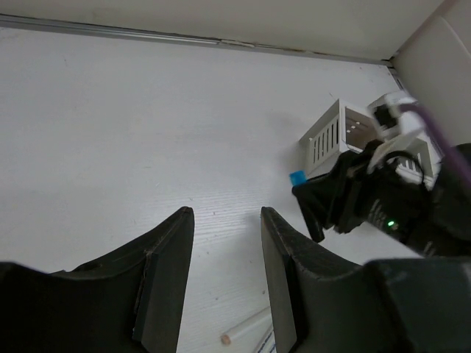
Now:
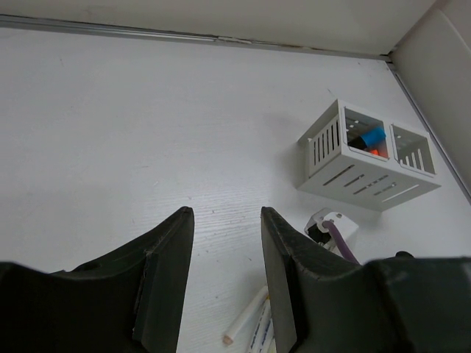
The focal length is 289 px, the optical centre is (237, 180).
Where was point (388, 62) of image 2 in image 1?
[389, 68]
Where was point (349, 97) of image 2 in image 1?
[350, 99]
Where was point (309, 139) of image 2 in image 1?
[310, 139]
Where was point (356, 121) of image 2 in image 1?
[357, 122]
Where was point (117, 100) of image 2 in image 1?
[120, 99]
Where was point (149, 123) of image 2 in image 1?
[150, 122]
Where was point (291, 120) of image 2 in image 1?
[292, 122]
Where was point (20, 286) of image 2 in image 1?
on the gripper
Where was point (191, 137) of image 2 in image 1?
[192, 137]
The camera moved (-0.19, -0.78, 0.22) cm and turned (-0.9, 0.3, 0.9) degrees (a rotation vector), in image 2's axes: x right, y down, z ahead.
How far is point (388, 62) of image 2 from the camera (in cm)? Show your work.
Same point in image 1: (389, 68)
Lens distortion: small
Without the rotation = (389, 68) rotated by (0.9, -0.3, -0.9) degrees = (386, 61)
Disparity in x = 386 - 388 = -2 px, too small to triangulate
Estimated depth ~ 83.7 cm
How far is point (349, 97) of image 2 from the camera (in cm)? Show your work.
Same point in image 1: (350, 99)
Lens distortion: small
Without the rotation = (350, 99) rotated by (0.9, -0.3, -0.9) degrees = (347, 92)
Disparity in y = 92 - 97 = -5 px, too small to triangulate
Estimated depth ~ 67.8 cm
